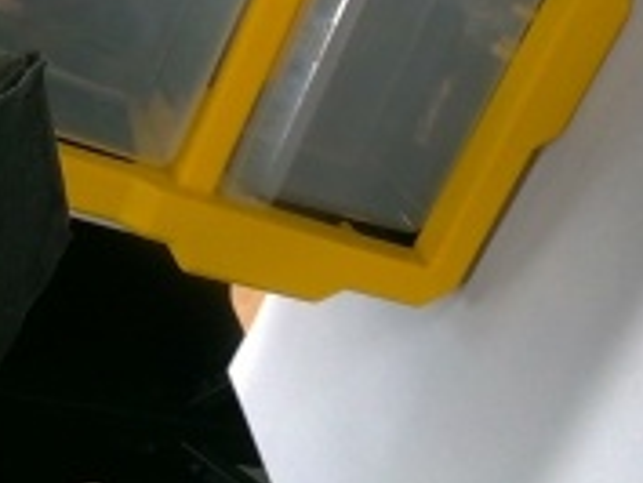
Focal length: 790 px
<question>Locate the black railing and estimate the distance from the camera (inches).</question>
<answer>not in the image</answer>
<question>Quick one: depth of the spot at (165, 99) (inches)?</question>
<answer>9.1</answer>
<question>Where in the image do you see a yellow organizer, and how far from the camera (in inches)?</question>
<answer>(583, 67), 10.3 inches</answer>
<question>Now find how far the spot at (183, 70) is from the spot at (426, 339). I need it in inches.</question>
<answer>5.7</answer>
